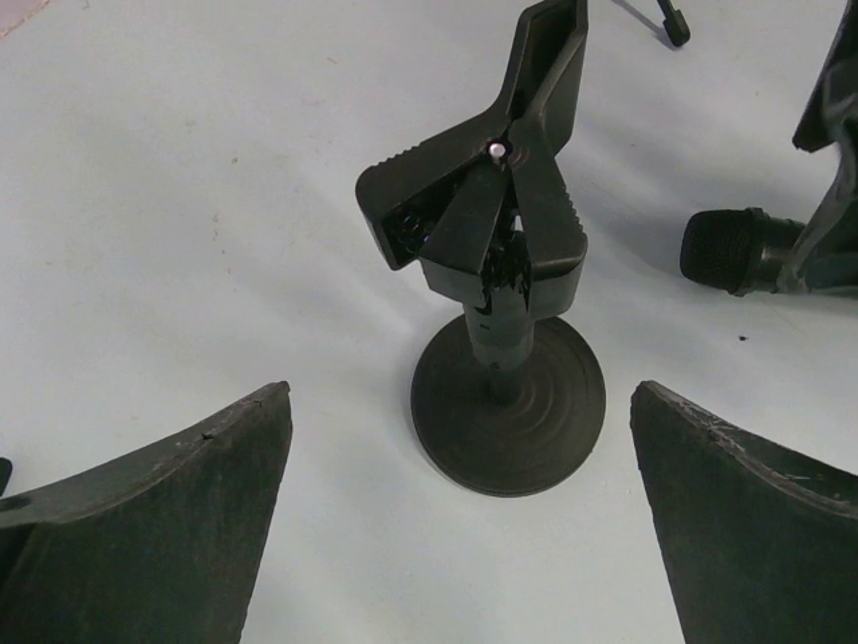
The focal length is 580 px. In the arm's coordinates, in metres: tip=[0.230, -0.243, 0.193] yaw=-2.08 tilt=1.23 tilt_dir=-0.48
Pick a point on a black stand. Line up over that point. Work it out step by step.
Black stand: pixel (464, 200)
Going straight down, the gripper lands at: (494, 470)
Offset right in the picture ~ 0.005 m (measured parallel to the ground, though from here the point appears left of the landing spot)
Offset up in the picture ~ 0.034 m
Picture right, in the arm's axes = (cos(yaw), sin(yaw)) = (cos(-2.08), sin(-2.08)) = (-0.487, -0.873)
Picture up, in the arm's axes = (-sin(yaw), cos(yaw)) = (0.873, -0.487)
Move = offset right * picture right + offset up * picture up = 0.005 * (-0.487, -0.873) + 0.034 * (0.873, -0.487) = (0.027, -0.021) m
Target = tip + move = (0.230, -0.243) + (0.027, -0.021) = (0.257, -0.264) m
Distance to move = sqrt(0.027**2 + (-0.021)**2) = 0.034 m
Lined up to begin with (within 0.02 m)? 0.034 >= 0.02, so no
